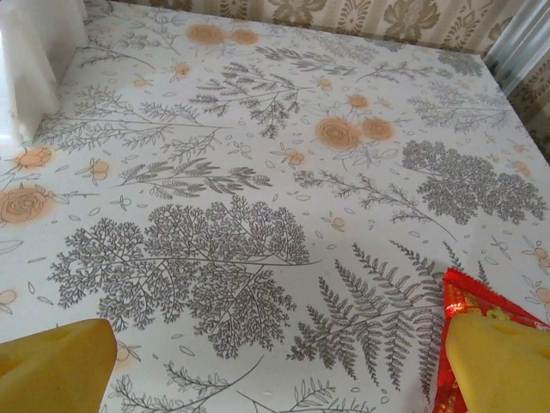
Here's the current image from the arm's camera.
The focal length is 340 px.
Q1. Tell me whether the red snack packet seen at (463, 301) sits left of the fingers. Return a boolean.
A1. false

Q2. I'd like the distance from the camera to the red snack packet seen at (463, 301). Roughly is fine.
A2. 20 centimetres

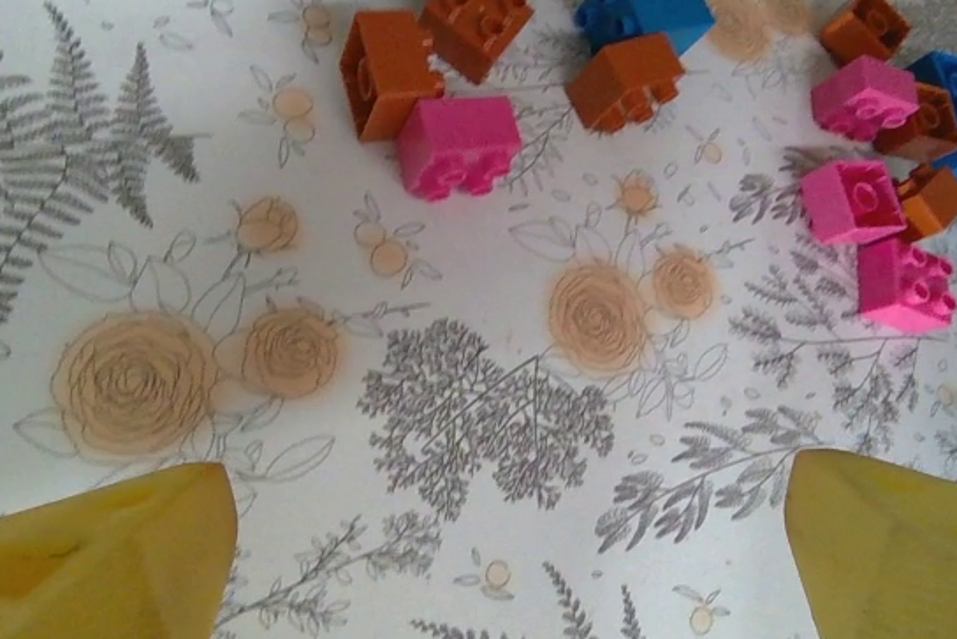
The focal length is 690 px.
Q3. Tell me whether the loose legos sits left of the fingers. Return a boolean.
A3. true

Q4. I'd like the distance from the camera to the loose legos. Roughly is fine.
A4. 21 centimetres

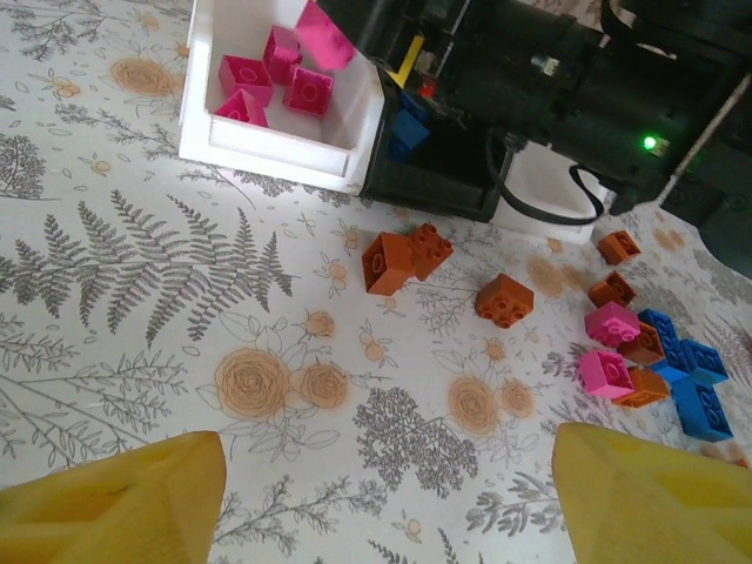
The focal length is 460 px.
Q5. Tell me whether the black container seen at (435, 193) sits left of the fingers. Return a boolean.
A5. false

Q6. I'd like the distance from the camera to the black container seen at (435, 193). Roughly is fine.
A6. 35 centimetres

